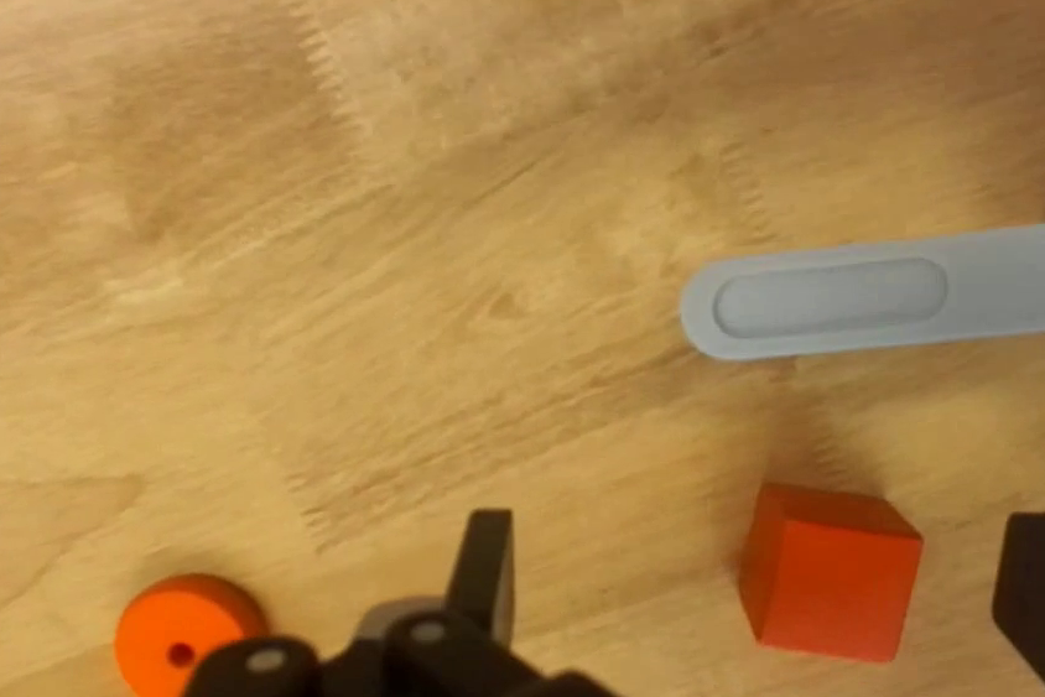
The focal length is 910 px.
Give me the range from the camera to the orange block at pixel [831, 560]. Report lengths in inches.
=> 8.1 in
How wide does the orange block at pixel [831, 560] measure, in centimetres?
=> 4.0 cm
